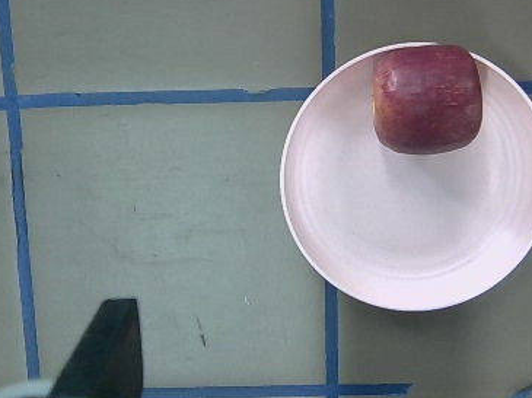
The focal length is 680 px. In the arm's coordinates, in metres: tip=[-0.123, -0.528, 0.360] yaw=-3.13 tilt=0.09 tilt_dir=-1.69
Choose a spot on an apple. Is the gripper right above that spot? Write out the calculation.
Apple: pixel (426, 86)
Going straight down, the gripper lands at: (316, 147)
Offset right in the picture ≈ 0.070 m
Offset up in the picture ≈ 0.045 m
Picture right, in the arm's axes = (cos(yaw), sin(yaw)) = (cos(-3.13), sin(-3.13)) = (-1.000, -0.012)
Picture up, in the arm's axes = (-sin(yaw), cos(yaw)) = (0.012, -1.000)
Move = offset right · picture right + offset up · picture up = 0.070 · (-1.000, -0.012) + 0.045 · (0.012, -1.000) = (-0.069, -0.046) m
Goal = tip + move = (-0.123, -0.528) + (-0.069, -0.046) = (-0.192, -0.574) m
Length of the move = √((-0.069)² + (-0.046)²) = 0.083 m
Lined up (within 0.02 m)? 0.083 ≥ 0.02, so no
